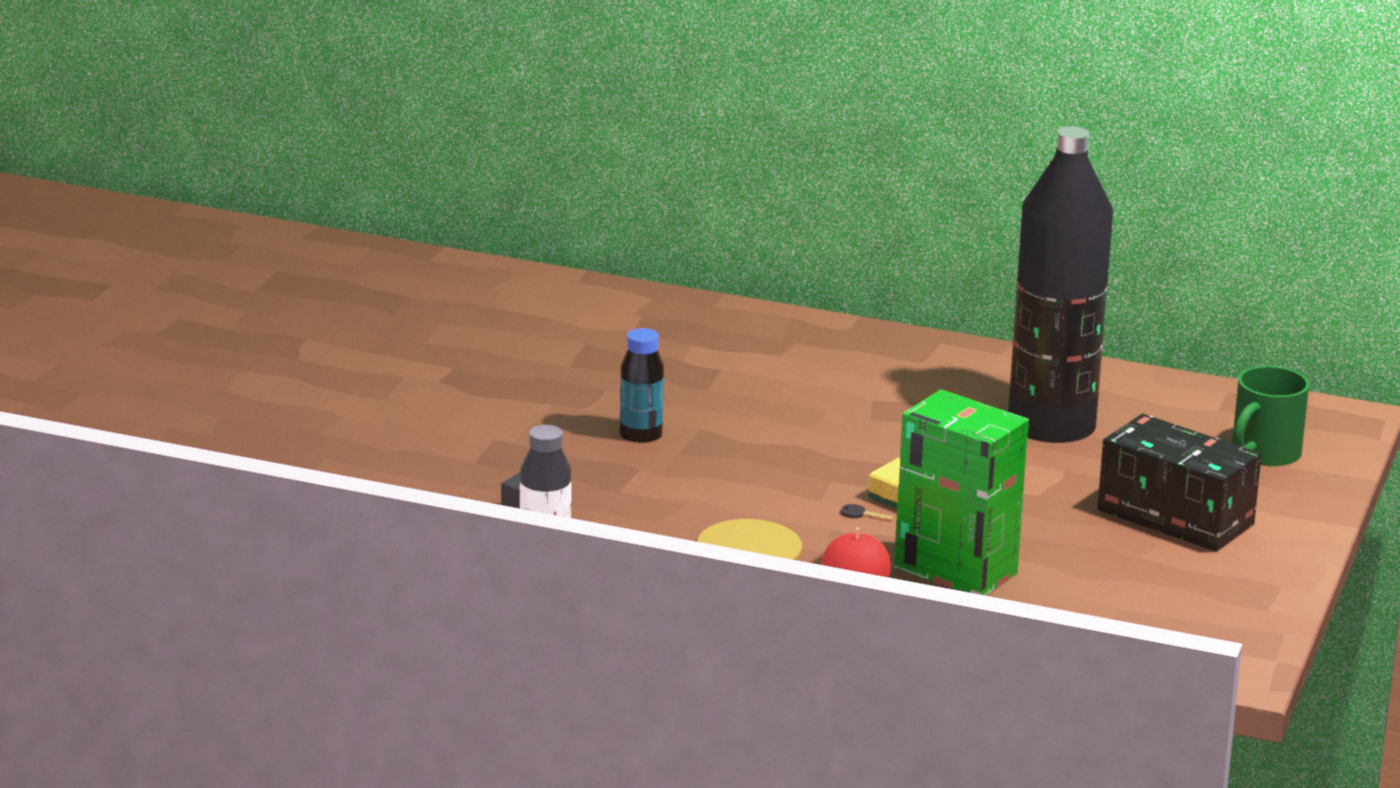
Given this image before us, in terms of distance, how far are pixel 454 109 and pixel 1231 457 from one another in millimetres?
1006

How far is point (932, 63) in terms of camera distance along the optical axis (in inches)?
153.16

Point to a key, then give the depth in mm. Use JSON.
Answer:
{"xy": [861, 512], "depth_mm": 3588}

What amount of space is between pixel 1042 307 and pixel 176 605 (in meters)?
0.953

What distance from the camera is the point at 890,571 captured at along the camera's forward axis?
349.3 centimetres

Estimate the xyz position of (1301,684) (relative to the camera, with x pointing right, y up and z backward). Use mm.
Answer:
(532, -257, -3364)

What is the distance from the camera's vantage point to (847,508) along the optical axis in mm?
3597

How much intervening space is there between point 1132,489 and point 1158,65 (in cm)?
48.2

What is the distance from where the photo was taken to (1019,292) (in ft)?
12.131

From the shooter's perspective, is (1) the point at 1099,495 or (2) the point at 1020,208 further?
(2) the point at 1020,208

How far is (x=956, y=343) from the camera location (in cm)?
393.3

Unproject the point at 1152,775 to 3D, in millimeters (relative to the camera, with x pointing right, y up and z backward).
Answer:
(349, -294, -2931)

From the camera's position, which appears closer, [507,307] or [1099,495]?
[1099,495]

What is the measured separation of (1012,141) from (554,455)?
705 millimetres

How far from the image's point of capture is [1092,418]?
12.289ft

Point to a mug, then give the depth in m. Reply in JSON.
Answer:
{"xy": [1271, 413], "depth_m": 3.677}

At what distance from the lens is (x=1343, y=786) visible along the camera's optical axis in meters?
4.084

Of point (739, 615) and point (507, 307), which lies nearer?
point (739, 615)

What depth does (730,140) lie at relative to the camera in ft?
13.134
